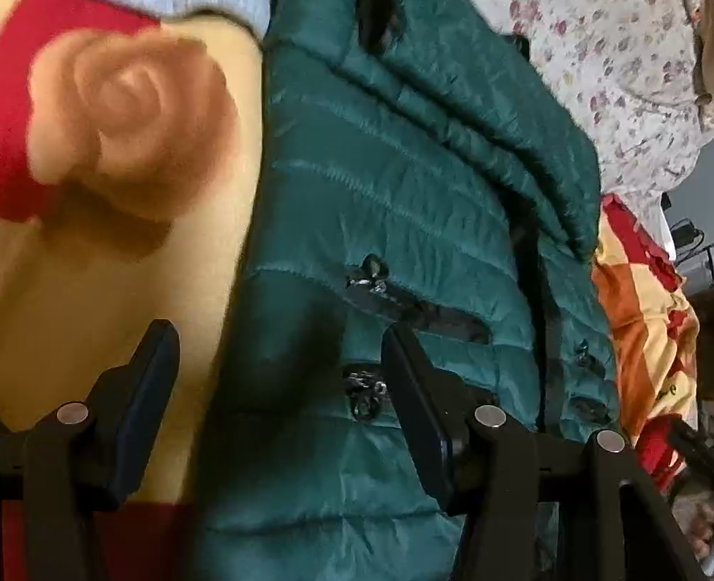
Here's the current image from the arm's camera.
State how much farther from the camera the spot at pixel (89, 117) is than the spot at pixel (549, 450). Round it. 7 cm
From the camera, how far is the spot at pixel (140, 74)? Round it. 17 cm
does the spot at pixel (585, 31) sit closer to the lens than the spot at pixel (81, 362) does no
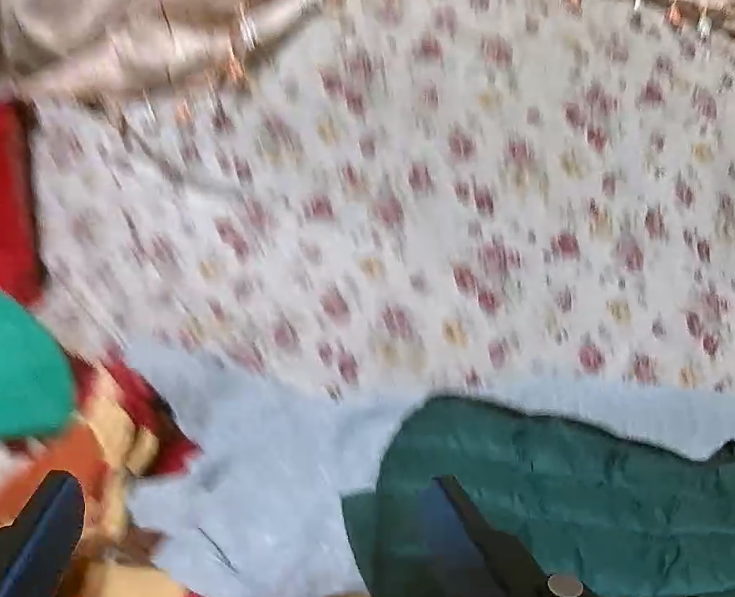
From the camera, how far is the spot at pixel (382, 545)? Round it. 22 cm
